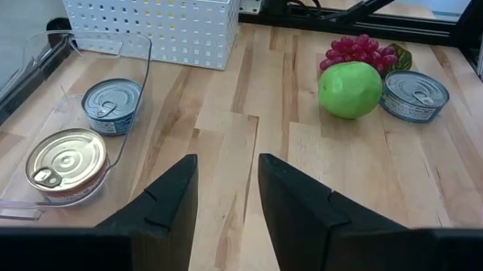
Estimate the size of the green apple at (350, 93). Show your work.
True span ≈ 7.6 cm
Endpoints: (350, 62), (350, 118)
Span in pixels = 118 - 62 = 56 px
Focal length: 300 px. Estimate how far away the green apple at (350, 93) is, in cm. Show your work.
Depth = focal length * true span / span in pixels = 300 * 7.6 / 56 = 40.7 cm
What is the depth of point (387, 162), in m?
0.378
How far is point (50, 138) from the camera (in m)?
0.344
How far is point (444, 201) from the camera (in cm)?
33.9
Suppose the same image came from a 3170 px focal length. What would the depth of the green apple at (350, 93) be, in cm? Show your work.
Depth = focal length * true span / span in pixels = 3170 * 7.6 / 56 = 430.2 cm
